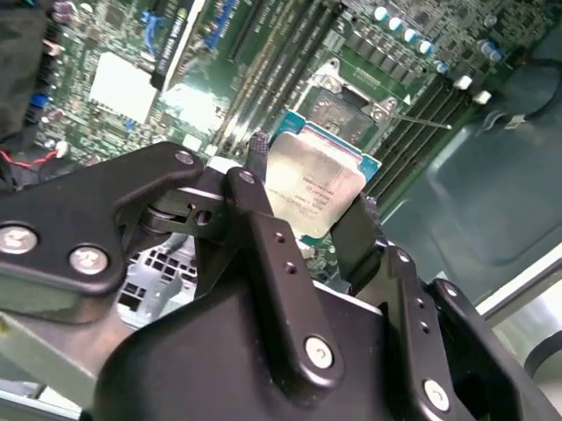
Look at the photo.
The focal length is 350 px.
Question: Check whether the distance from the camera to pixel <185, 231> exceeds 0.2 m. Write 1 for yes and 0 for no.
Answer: 0

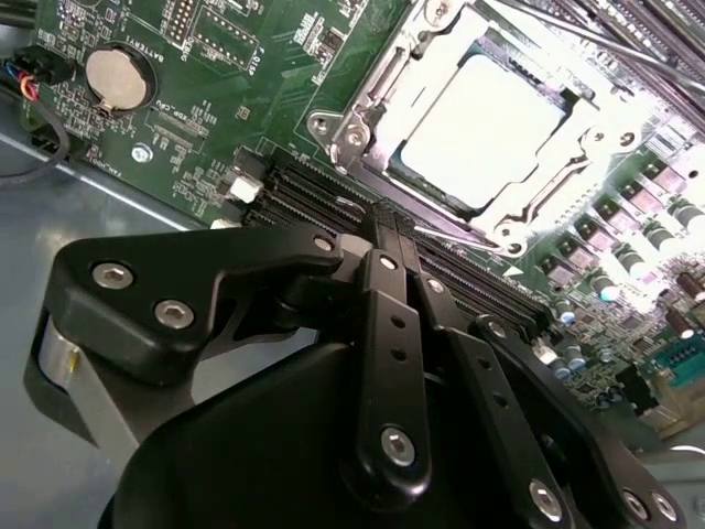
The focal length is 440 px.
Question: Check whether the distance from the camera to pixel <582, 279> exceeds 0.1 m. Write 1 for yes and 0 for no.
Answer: 1

